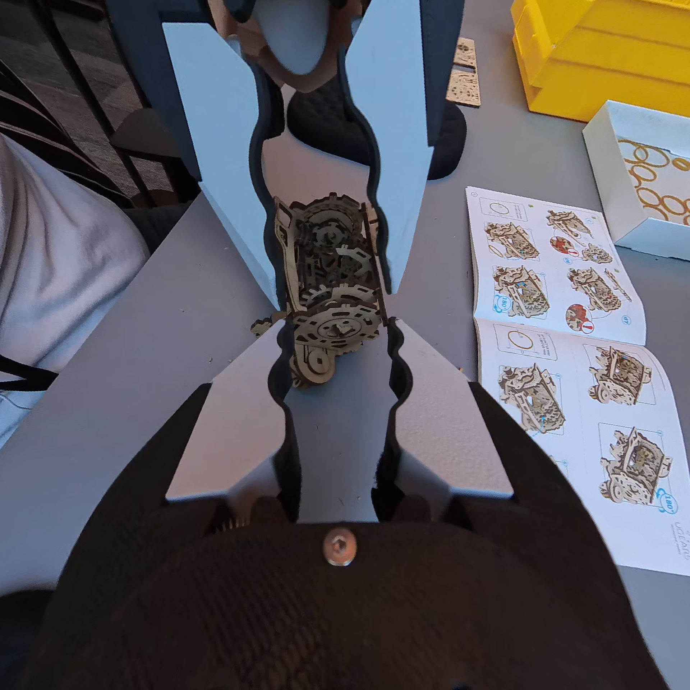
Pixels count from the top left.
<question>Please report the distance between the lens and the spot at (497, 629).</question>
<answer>41 millimetres</answer>
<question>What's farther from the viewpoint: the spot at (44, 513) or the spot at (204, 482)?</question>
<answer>the spot at (44, 513)</answer>
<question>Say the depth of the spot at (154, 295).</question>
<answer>210 millimetres</answer>
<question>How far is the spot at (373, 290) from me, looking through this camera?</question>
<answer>147 millimetres</answer>
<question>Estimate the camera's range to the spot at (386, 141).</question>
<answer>104 millimetres</answer>
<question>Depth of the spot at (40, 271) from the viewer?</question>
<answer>210 millimetres</answer>
